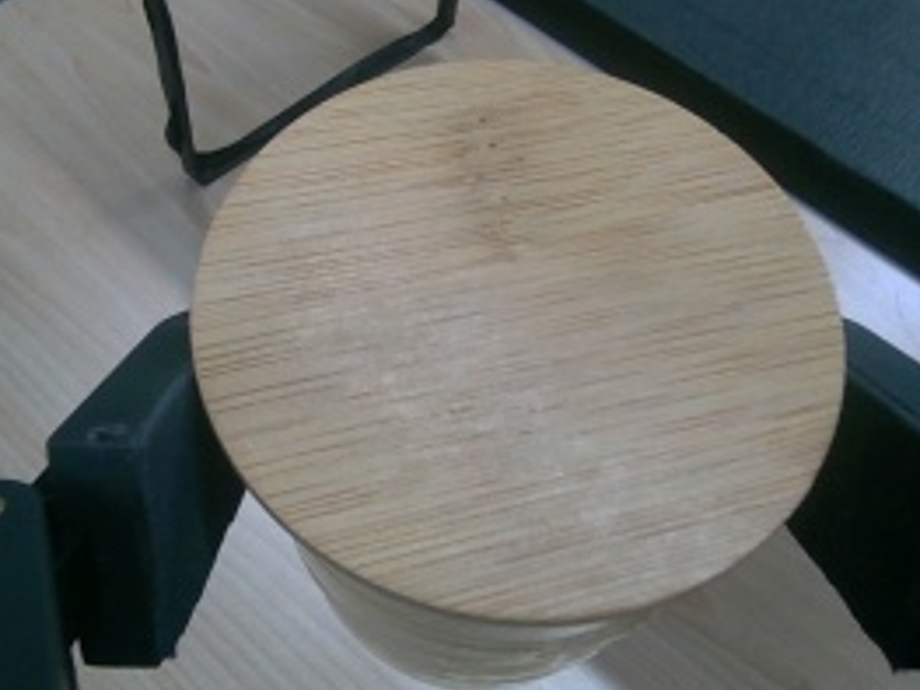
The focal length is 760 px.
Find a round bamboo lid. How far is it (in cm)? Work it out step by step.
Position in the image: (519, 337)
Edge pixels: (361, 88), (672, 595)
Size in the image = sqrt((672 - 361)^2 + (595 - 88)^2) = 595 px
Actual size: about 6.4 cm
Distance = focal length * actual size / size in the image = 760 * 6.4 / 595 = 8.2 cm
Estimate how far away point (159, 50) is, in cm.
31.9
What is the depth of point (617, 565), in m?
0.07
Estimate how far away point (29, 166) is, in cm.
38.6
